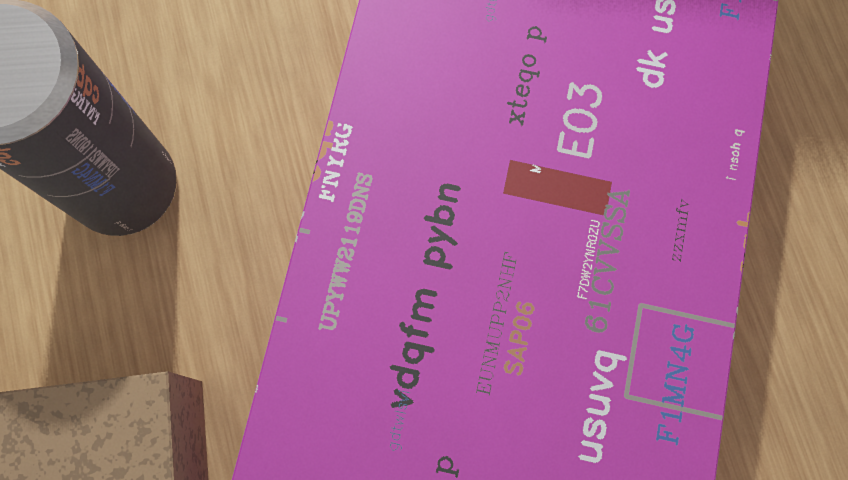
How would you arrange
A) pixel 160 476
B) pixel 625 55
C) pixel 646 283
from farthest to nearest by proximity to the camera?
pixel 625 55 → pixel 646 283 → pixel 160 476

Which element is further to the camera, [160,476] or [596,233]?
[596,233]

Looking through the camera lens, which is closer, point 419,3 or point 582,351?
point 582,351

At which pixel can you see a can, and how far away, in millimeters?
(75, 129), 290 millimeters

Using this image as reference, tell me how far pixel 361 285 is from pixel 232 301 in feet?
0.279

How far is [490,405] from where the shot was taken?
1.081ft

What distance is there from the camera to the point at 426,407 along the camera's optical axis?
329 millimetres

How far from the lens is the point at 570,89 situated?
0.362 meters

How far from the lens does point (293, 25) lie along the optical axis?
42.7 cm

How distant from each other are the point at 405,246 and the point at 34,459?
0.165m

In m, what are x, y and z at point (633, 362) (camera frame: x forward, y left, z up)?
(0.335, -0.085, -0.049)

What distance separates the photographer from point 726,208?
35.1cm

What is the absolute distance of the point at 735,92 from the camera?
364 mm

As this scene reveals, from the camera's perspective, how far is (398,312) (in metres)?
0.337

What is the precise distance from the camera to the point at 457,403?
0.329 meters

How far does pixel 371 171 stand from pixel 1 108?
0.464 feet

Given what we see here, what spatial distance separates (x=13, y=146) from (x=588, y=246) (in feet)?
0.719

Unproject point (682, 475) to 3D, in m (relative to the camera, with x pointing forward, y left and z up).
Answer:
(0.325, -0.101, -0.092)
